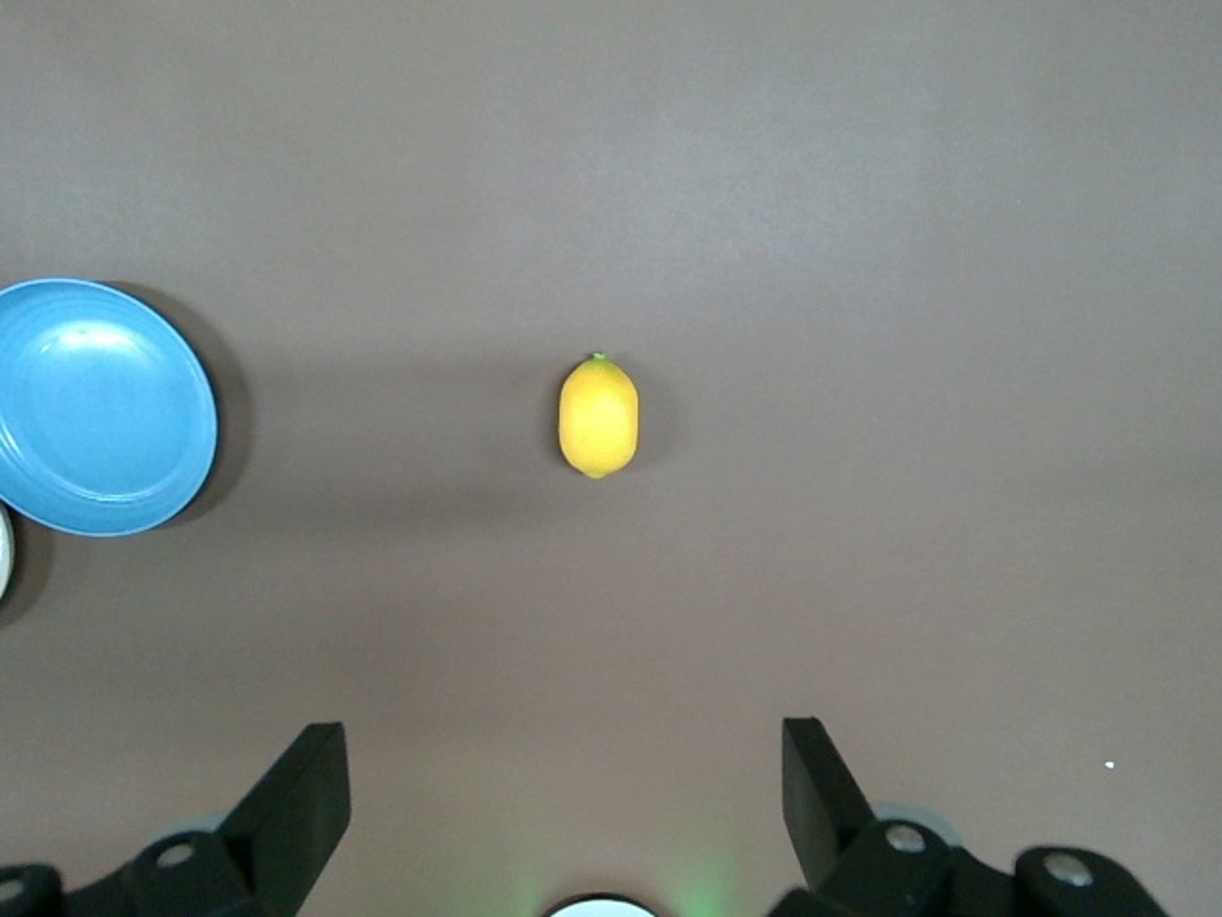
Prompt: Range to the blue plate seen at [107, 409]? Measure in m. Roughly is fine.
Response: Looks like 0.57 m.

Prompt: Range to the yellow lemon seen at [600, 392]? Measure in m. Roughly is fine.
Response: Looks like 0.53 m.

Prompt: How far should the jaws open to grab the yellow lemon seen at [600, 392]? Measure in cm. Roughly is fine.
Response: Somewhere near 6 cm.

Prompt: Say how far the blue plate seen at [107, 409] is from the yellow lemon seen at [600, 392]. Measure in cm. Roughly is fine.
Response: I get 39 cm.

